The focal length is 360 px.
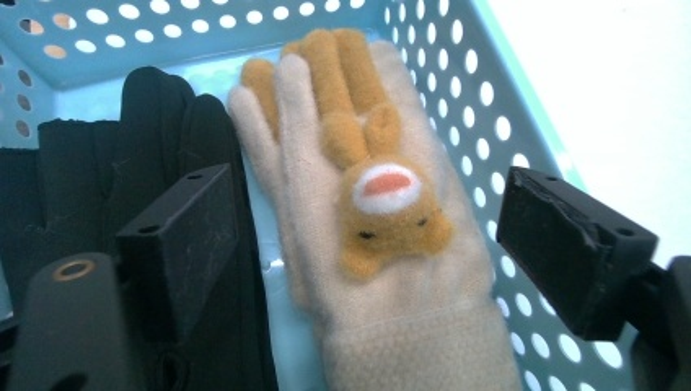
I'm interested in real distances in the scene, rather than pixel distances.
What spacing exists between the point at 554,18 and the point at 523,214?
8.56 inches

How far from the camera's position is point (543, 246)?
0.085m

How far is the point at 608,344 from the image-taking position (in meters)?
0.092

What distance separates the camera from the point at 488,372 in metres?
0.125

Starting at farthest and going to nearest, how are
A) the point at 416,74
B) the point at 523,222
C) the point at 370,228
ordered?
1. the point at 416,74
2. the point at 370,228
3. the point at 523,222

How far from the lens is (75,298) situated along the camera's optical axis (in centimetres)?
5.8

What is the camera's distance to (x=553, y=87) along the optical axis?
0.719ft

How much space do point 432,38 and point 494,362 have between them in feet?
0.450

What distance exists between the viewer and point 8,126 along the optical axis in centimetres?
15.9

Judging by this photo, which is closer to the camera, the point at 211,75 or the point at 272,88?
the point at 272,88

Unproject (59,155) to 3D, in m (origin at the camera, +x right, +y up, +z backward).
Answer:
(-0.116, 0.016, -0.142)

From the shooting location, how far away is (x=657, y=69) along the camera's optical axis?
230 millimetres

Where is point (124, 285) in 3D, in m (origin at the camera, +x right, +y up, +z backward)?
(-0.041, -0.017, -0.065)

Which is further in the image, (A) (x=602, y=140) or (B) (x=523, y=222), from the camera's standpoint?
(A) (x=602, y=140)

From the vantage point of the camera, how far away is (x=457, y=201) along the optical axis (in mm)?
149

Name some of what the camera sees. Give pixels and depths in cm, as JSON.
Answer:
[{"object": "dark glove", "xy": [105, 188], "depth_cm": 13.9}, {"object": "fleece glove", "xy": [383, 220], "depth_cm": 11.7}, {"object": "black glove", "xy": [163, 105], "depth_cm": 16.2}, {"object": "turquoise basket", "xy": [479, 123], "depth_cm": 13.8}, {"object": "cream glove", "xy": [326, 212], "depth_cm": 13.6}]

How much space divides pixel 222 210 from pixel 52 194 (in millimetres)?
91

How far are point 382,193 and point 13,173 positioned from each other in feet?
0.479
